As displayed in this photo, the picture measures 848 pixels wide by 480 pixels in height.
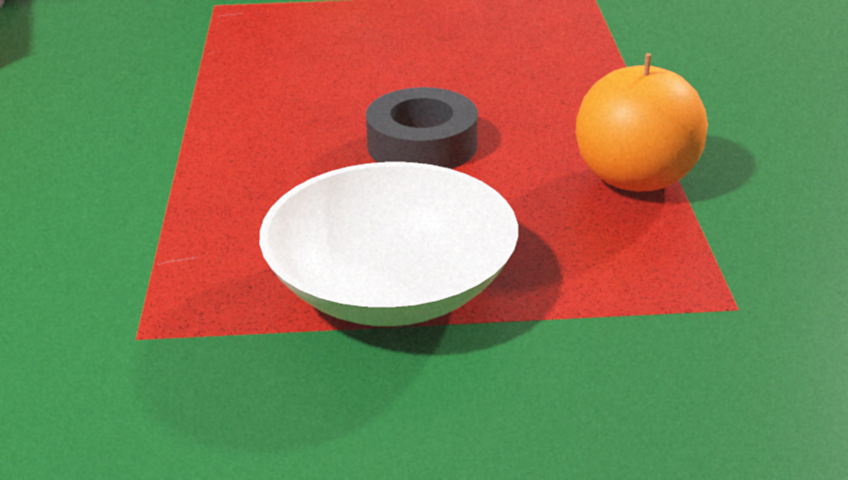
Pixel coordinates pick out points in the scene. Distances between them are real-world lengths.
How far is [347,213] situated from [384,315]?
3.48 inches

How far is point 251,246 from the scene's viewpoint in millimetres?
516

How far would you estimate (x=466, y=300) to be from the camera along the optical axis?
1.471ft

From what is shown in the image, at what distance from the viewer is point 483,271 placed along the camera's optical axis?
18.72 inches

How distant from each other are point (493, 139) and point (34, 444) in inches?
11.07

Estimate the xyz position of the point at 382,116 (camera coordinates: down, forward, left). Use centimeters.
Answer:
(-6.2, 57.6, 2.1)

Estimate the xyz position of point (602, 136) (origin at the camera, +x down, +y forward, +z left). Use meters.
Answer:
(-0.047, 0.522, -0.081)

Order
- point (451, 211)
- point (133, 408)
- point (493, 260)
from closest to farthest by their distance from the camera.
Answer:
point (133, 408) < point (493, 260) < point (451, 211)

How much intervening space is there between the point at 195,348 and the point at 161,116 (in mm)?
203

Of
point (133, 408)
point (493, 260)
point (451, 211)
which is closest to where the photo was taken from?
point (133, 408)

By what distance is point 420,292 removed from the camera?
1.572 ft

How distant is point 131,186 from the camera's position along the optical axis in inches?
22.09

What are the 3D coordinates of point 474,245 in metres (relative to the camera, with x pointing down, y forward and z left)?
(0.002, 0.494, -0.022)

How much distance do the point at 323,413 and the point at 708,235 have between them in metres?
0.20

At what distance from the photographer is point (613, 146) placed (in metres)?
0.52

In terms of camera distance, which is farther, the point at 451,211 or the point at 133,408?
the point at 451,211

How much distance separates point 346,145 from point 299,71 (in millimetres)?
93

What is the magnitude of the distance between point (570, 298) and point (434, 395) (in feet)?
0.27

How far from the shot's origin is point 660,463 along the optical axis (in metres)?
0.40

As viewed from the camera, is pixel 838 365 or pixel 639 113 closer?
pixel 838 365

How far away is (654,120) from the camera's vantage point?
512 millimetres

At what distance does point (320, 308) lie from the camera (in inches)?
17.60
